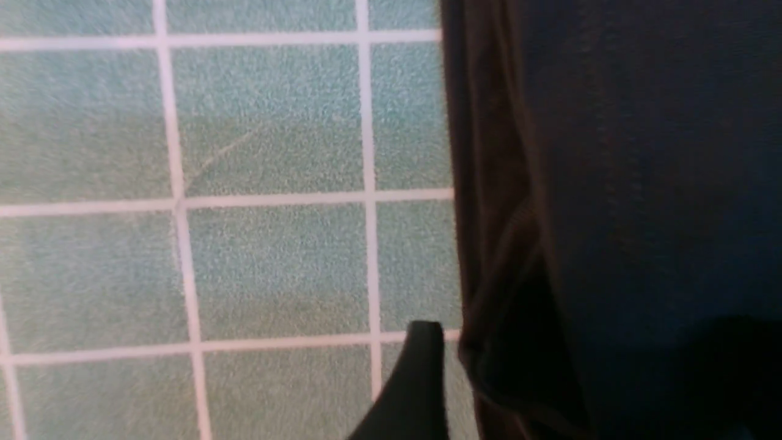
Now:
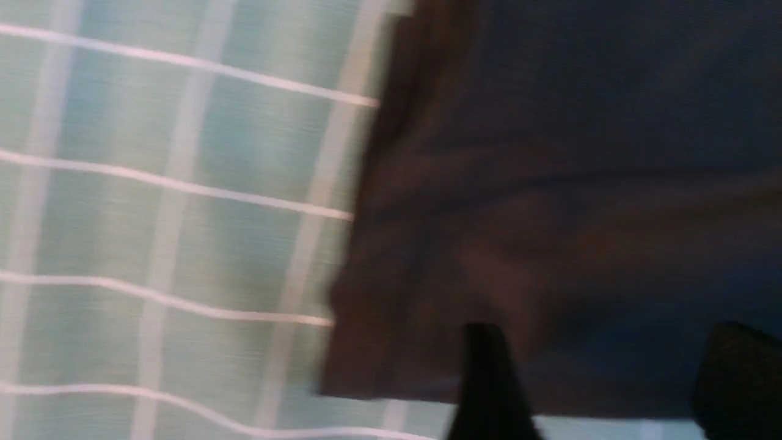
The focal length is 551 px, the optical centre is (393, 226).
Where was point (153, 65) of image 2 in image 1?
out of view
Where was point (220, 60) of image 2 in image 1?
out of view
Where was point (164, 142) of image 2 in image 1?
out of view
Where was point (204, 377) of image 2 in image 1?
out of view
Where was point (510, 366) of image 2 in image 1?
on the gripper
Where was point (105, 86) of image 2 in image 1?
out of view
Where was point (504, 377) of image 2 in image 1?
on the gripper
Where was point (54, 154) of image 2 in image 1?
out of view
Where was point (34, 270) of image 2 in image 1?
out of view
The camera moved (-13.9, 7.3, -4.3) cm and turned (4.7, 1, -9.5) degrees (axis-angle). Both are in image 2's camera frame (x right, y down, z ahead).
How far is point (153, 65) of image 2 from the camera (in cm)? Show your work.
In image 1: out of view, so can't triangulate
Depth by eye: about 17.3 cm
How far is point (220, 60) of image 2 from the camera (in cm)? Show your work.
In image 1: out of view, so can't triangulate
Depth by eye: about 17.3 cm
